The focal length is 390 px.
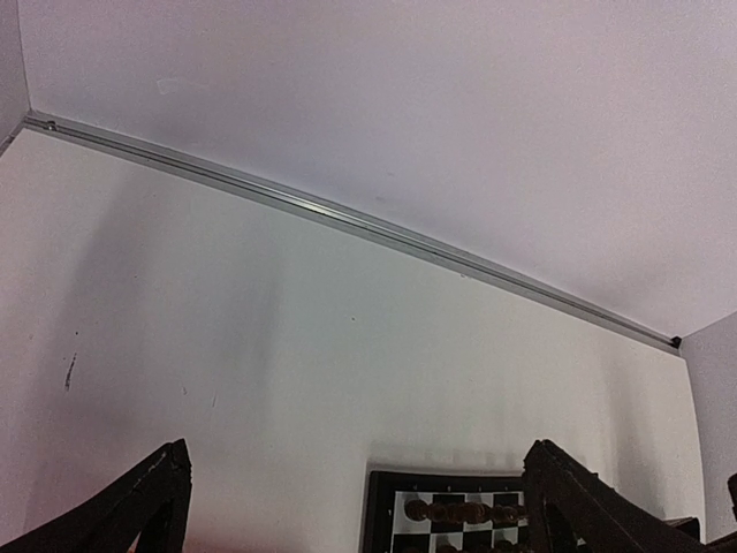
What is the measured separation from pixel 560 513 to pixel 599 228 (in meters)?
0.408

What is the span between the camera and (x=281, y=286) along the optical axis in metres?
0.311

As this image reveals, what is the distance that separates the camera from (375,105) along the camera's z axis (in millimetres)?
295

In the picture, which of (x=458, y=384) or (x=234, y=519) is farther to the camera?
(x=458, y=384)

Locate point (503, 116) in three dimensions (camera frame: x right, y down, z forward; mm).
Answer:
(121, -127, 292)

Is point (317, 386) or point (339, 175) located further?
point (339, 175)

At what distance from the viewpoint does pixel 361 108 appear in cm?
29.9

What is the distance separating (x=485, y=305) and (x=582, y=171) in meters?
0.172

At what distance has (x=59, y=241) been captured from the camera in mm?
242

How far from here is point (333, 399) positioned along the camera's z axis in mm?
284

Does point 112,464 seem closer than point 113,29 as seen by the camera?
Yes

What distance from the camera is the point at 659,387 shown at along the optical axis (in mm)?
506

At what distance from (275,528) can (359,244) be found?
25.1 cm

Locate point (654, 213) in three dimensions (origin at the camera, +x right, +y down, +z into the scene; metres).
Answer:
(0.343, -0.065, 0.360)

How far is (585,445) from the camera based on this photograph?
0.372 meters

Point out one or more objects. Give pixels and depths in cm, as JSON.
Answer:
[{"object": "metal rail", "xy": [347, 220], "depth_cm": 38.2}]

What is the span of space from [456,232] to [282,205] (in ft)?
0.625

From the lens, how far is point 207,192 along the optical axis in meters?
0.320
